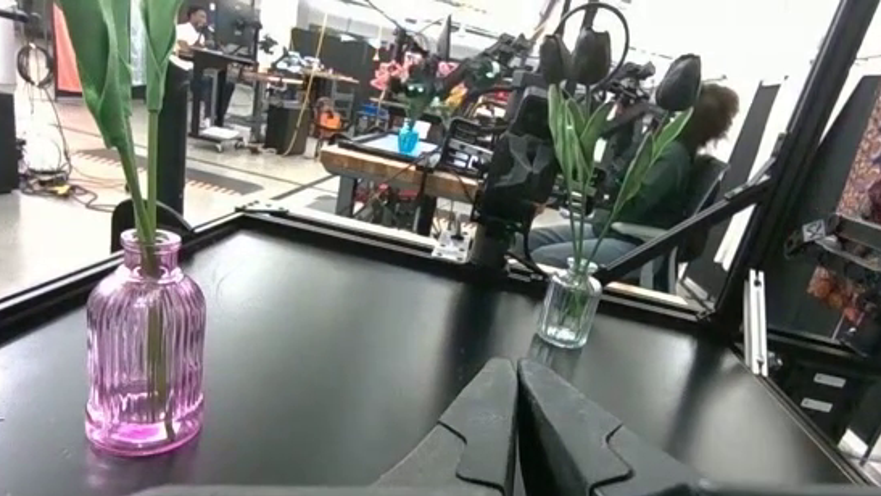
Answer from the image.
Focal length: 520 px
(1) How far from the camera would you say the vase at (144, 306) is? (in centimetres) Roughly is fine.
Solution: 28 cm.
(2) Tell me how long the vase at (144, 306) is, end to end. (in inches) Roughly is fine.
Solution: 5 in.
